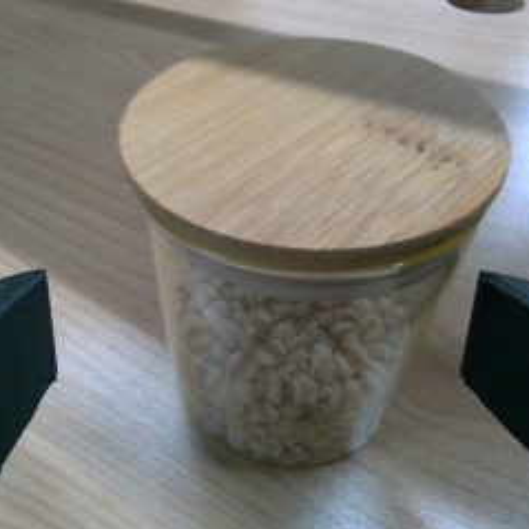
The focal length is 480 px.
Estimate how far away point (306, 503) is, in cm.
11.9
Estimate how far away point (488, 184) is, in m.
0.071
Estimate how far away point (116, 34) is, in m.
0.318
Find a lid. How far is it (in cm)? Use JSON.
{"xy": [315, 149], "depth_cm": 8.0}
